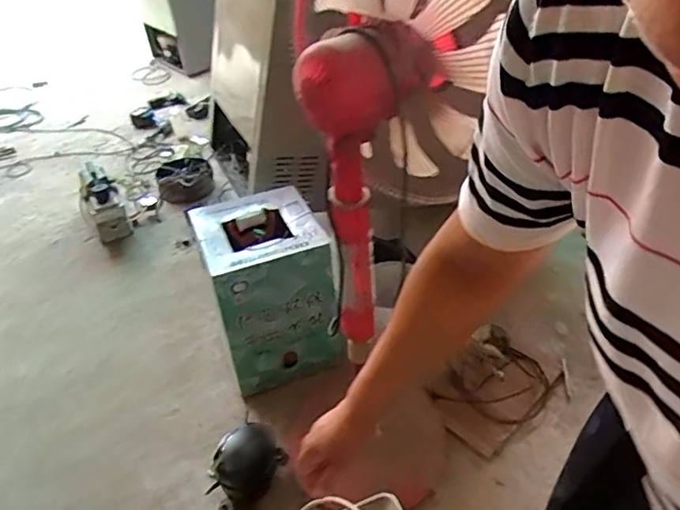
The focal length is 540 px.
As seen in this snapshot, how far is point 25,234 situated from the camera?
82.93 inches

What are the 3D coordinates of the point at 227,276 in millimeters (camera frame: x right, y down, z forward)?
(-262, 50, 1254)

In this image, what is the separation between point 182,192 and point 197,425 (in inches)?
42.36

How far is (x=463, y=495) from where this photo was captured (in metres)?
1.281

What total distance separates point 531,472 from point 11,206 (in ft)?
6.974

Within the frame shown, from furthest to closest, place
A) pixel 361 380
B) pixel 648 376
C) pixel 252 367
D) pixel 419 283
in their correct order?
1. pixel 252 367
2. pixel 361 380
3. pixel 419 283
4. pixel 648 376

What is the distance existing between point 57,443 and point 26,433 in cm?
9.6

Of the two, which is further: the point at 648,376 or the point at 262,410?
the point at 262,410

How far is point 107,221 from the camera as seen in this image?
196.2cm

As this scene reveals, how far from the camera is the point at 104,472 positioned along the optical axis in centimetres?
138.4

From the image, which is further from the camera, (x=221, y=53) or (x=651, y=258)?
(x=221, y=53)

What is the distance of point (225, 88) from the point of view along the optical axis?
2.054 m

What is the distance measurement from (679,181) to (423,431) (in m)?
1.253

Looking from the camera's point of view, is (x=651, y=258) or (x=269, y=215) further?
(x=269, y=215)

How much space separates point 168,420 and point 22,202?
1.297m

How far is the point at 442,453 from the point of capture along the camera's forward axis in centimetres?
133.8

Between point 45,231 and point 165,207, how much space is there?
0.479m

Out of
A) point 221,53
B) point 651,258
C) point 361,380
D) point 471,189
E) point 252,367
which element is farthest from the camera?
point 221,53

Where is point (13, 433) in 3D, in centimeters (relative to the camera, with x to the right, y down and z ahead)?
(-86.3, 47.1, 143.4)

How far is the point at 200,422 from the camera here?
148.2cm

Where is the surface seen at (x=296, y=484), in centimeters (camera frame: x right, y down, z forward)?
(-10.8, 56.8, 134.2)

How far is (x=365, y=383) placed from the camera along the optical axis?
22.10 inches

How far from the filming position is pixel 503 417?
1422mm
